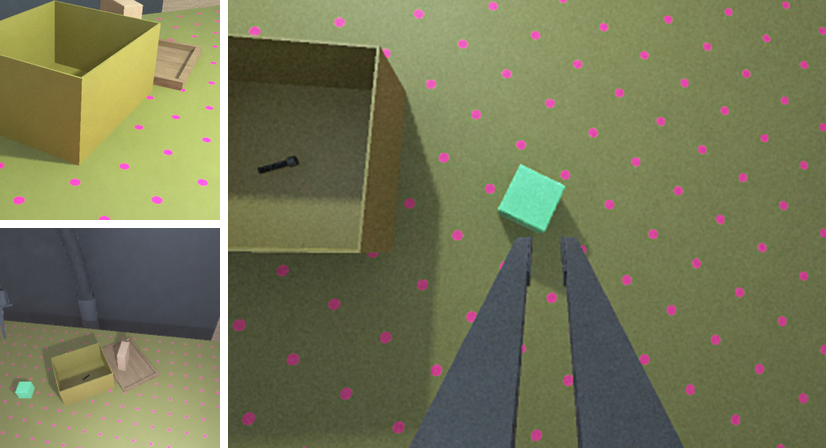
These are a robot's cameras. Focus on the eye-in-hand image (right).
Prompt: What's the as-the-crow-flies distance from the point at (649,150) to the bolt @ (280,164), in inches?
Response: 13.2 in

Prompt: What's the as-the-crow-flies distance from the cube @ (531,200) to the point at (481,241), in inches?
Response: 2.7 in

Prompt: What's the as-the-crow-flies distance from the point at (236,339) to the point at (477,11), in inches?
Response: 14.1 in

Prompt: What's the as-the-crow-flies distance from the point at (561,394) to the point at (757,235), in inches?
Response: 9.7 in

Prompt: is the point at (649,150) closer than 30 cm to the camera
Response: No

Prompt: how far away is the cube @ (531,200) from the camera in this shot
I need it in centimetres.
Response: 34.2 cm

